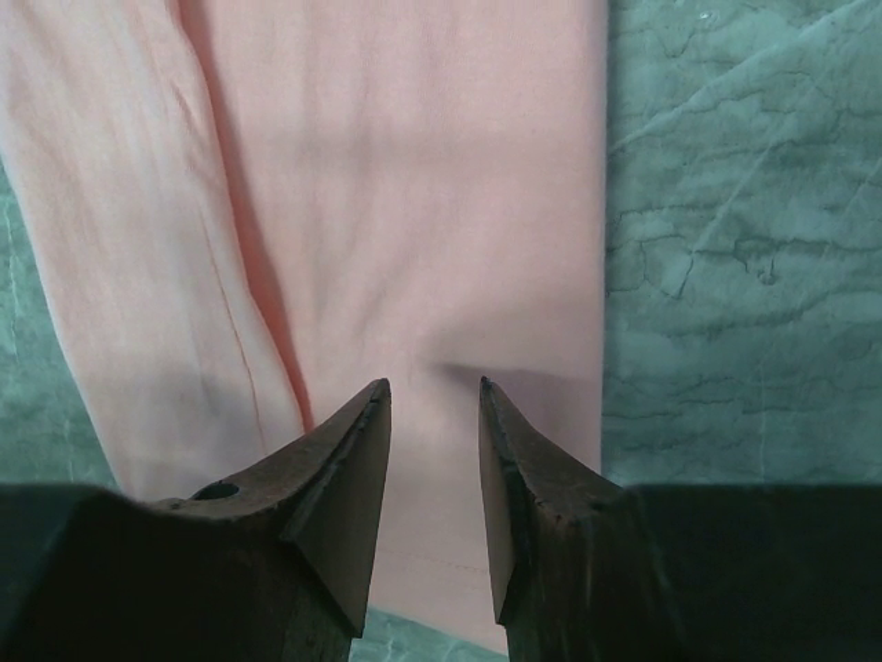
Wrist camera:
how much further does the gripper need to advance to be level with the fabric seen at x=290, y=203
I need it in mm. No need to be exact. approximately 54 mm
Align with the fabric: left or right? left
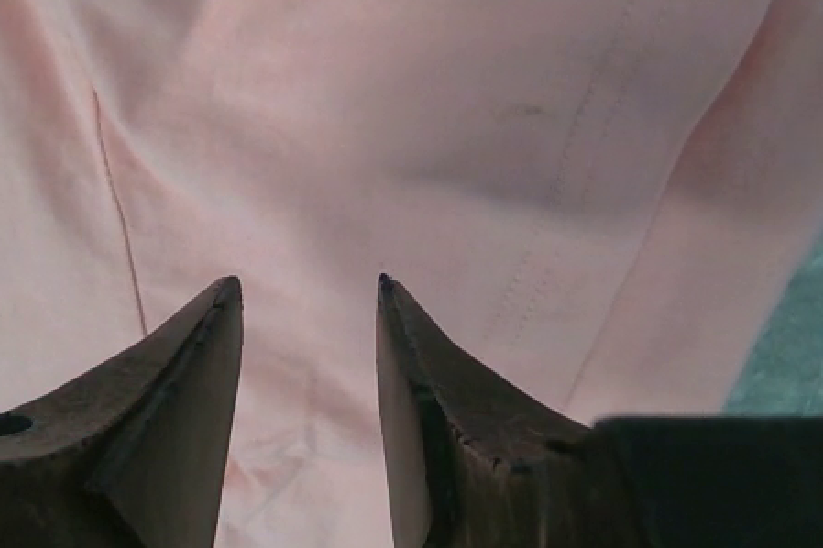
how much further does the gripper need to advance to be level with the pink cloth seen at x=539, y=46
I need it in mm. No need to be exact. approximately 54 mm
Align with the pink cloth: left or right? right
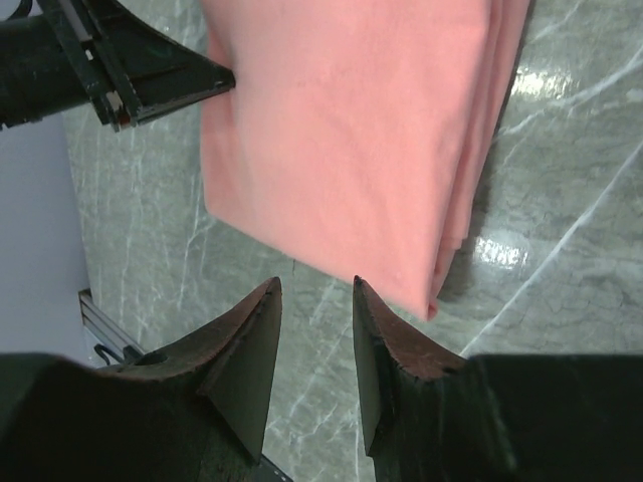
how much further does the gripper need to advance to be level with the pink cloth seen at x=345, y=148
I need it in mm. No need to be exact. approximately 113 mm
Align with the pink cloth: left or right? right
